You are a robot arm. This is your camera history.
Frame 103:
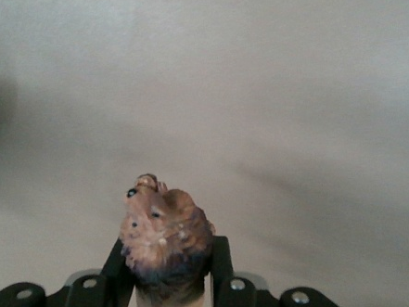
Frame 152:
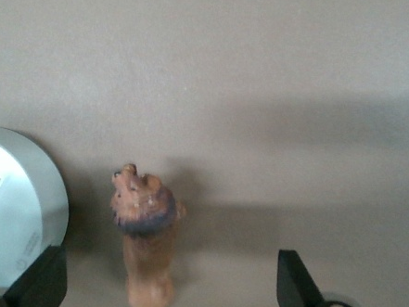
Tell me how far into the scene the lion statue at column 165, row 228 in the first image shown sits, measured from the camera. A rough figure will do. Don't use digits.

Twelve centimetres.

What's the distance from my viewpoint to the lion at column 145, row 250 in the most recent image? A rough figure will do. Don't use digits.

Nineteen centimetres.

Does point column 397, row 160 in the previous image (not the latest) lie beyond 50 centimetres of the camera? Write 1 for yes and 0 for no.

0

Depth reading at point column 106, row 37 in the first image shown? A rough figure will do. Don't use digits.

Twenty-eight centimetres.

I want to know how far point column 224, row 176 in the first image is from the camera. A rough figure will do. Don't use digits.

Twenty-nine centimetres.

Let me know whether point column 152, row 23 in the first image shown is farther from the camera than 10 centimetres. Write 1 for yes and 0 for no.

1

